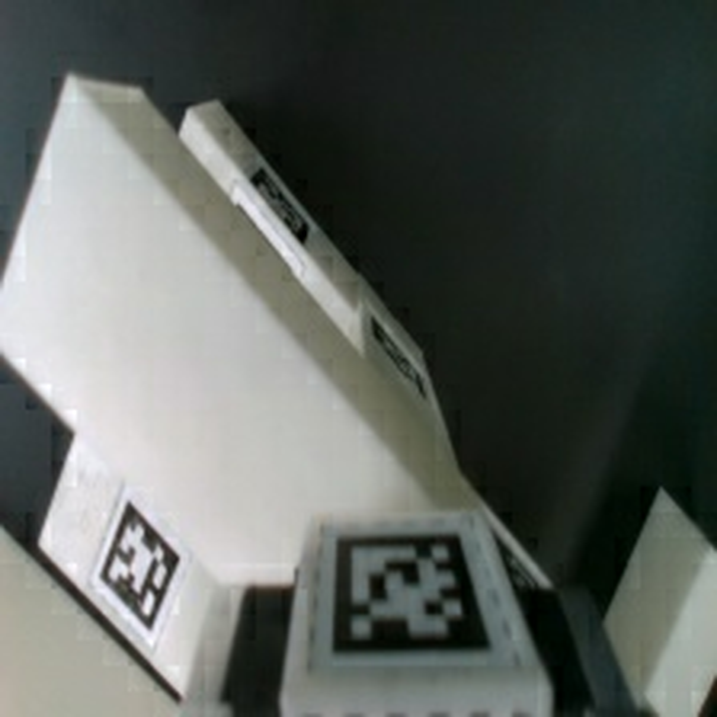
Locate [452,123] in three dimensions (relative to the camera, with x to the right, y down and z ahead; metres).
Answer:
(0.032, -0.047, 0.183)

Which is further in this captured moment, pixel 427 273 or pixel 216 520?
pixel 427 273

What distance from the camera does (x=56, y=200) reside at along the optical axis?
84 millimetres

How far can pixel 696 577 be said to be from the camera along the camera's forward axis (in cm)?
17.7

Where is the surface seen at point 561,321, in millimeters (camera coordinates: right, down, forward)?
(76, -7, 195)

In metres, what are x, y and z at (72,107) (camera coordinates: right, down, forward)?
(-0.047, -0.022, 0.082)

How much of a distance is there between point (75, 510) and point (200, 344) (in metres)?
0.088

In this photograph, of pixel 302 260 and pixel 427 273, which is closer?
pixel 302 260

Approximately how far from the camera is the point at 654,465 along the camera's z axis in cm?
20.3

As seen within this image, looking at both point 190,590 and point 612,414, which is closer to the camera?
point 190,590

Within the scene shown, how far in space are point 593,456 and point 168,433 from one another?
16.9 cm

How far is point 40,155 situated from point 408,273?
13.3 cm

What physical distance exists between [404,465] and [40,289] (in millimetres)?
66

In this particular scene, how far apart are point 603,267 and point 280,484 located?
14.9cm

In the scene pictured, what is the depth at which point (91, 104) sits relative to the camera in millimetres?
83

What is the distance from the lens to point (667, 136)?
0.186 meters

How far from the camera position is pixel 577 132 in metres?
0.185

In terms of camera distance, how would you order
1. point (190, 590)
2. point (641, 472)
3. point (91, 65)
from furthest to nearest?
1. point (641, 472)
2. point (91, 65)
3. point (190, 590)

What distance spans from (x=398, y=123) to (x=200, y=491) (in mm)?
117

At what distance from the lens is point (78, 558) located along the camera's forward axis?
0.496 ft

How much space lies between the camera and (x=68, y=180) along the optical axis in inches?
3.30

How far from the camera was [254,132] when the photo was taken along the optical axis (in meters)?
0.181

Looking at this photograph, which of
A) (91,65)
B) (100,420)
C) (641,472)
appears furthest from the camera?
(641,472)
